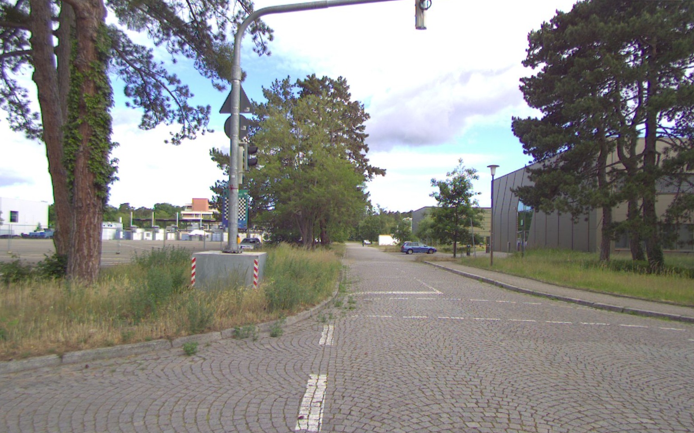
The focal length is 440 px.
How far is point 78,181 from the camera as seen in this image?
29.9 ft

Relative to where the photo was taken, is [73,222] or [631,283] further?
[631,283]

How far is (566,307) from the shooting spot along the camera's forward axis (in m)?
10.6

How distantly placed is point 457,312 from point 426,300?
170cm

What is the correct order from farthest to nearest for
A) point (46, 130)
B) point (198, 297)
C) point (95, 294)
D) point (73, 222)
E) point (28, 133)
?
point (28, 133)
point (46, 130)
point (73, 222)
point (95, 294)
point (198, 297)

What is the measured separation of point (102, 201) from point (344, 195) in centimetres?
2921

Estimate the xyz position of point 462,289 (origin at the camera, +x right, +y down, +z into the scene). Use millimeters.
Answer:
(3400, 2072, 13217)

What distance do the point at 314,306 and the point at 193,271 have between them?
2.62 metres

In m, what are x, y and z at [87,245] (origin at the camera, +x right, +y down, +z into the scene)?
(-5.64, 0.61, 9.28)

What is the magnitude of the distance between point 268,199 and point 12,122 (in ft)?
102

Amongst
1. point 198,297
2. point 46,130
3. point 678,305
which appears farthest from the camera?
point 678,305

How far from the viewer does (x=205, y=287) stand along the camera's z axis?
8.29 metres

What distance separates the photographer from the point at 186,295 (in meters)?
6.80

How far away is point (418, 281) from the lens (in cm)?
1498

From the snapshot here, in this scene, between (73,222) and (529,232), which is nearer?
(73,222)

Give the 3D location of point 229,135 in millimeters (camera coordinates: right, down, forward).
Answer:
(-2650, -1740, 9855)

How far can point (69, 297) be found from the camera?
7012 mm

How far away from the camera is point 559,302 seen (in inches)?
447

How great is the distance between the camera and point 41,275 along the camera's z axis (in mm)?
8947

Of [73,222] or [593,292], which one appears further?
[593,292]

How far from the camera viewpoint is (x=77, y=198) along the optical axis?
9.13 meters

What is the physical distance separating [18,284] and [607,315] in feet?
40.1

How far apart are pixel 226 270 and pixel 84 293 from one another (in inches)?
99.5
